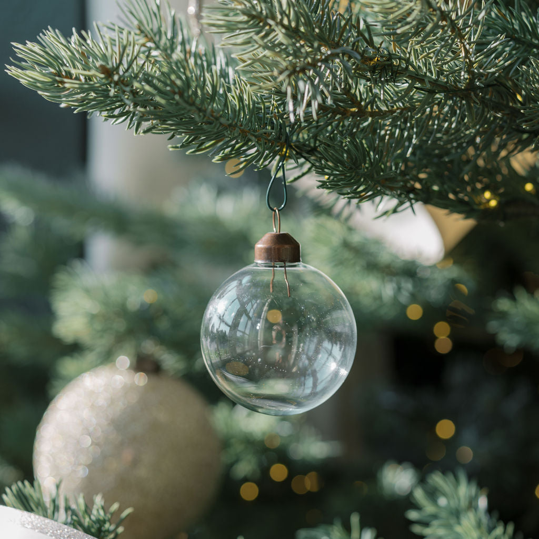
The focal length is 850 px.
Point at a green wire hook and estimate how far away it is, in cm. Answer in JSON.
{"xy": [284, 180], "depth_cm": 33.9}
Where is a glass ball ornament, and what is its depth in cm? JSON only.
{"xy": [278, 332], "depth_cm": 32.3}
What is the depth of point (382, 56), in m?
0.300
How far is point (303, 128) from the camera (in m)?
0.326
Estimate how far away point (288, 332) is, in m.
0.324
